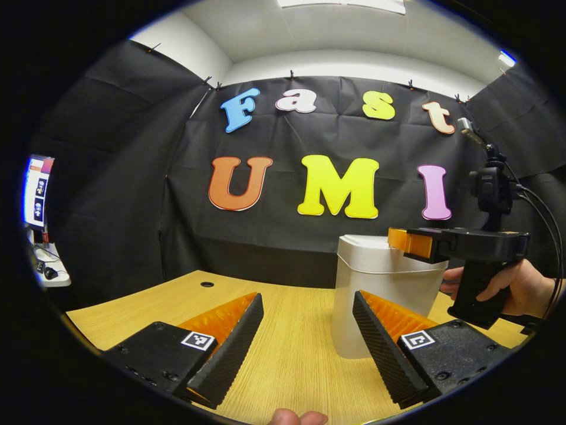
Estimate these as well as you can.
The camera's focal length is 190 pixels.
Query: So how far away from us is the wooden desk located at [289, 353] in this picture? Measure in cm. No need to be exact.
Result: Maybe 28 cm.
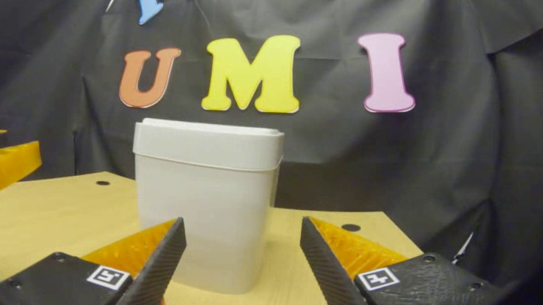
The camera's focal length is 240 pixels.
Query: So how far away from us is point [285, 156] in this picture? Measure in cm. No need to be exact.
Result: Maybe 75 cm.
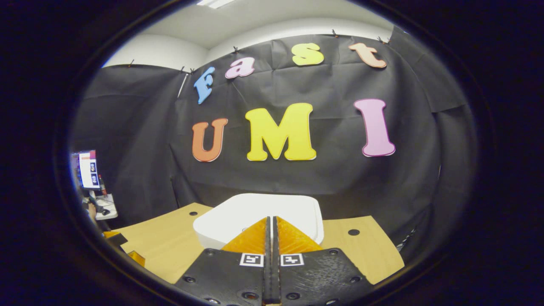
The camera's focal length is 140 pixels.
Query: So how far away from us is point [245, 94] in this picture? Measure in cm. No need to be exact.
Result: Maybe 69 cm.
